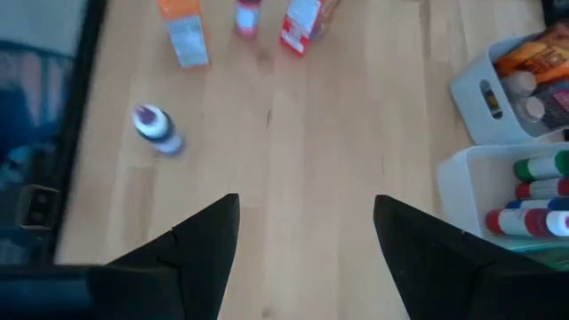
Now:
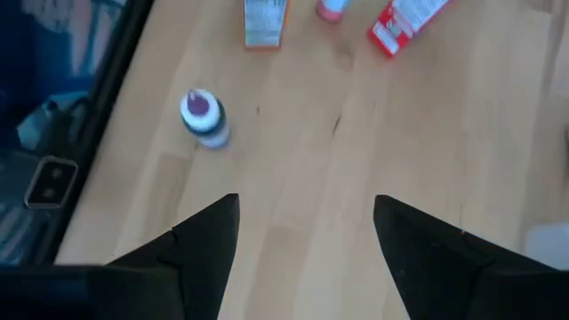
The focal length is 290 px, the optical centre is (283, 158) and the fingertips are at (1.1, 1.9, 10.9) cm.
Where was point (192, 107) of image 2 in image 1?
[143, 118]
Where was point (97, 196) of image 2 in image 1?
[80, 212]
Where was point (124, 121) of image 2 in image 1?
[92, 147]
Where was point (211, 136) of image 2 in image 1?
[165, 140]
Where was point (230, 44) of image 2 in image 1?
[169, 69]
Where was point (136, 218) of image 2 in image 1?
[117, 224]
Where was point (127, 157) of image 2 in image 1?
[99, 176]
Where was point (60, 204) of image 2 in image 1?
[49, 225]
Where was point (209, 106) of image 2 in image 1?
[156, 116]
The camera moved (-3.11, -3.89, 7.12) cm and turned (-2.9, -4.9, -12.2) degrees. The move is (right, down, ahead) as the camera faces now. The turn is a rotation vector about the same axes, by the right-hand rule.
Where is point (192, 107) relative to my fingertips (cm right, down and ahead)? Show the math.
Match in image 1: (143, 118)
Lens distortion: small
Corrected for the turn = (143, 118) rotated by (2.9, 4.9, 12.2) degrees = (184, 79)
Shift in y = 79 − 107 = -28 px
Pixels from centre = 79 − 158 = -79 px
Depth = (focal length × move down − pixels from centre × move ahead) ÷ shift = (290 × (-3.89) − (-79) × 7.12) ÷ (-28) = (-1128.1 − (-562.48)) ÷ (-28) = -565.62 ÷ (-28) = 20.2 cm
Right of the camera = (x − centre x) × depth ÷ focal length = (192 − 283) × 20.2 ÷ 290 = -6.3 cm
Down from the camera = (y − centre y) × depth ÷ focal length = (107 − 158) × 20.2 ÷ 290 = -3.6 cm
Offset = (right, down, depth) − fingertips = (-6.3, -3.6, 20.2) − (1.1, 1.9, 10.9) = (-7.4, -5.5, 9.3) cm
Between the fingers? no
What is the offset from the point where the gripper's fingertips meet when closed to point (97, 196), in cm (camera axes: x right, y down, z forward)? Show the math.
Match in image 1: (80, 212)
Lens distortion: small
Corrected for the turn = (80, 212) rotated by (2.9, 4.9, 12.2) degrees = (111, 156)
Shift in y = 156 − 196 = -40 px
Pixels from centre = 156 − 158 = -2 px
Depth = (focal length × move down − pixels from centre × move ahead) ÷ shift = (290 × (-3.89) − (-2) × 7.12) ÷ (-40) = (-1128.1 − (-14.24)) ÷ (-40) = -1113.86 ÷ (-40) = 27.8 cm
Right of the camera ≈ -18.1 cm
Down from the camera ≈ 3.7 cm
Offset = (right, down, depth) − fingertips = (-18.1, 3.7, 27.8) − (1.1, 1.9, 10.9) = (-19.2, 1.8, 16.9) cm
Between the fingers? no
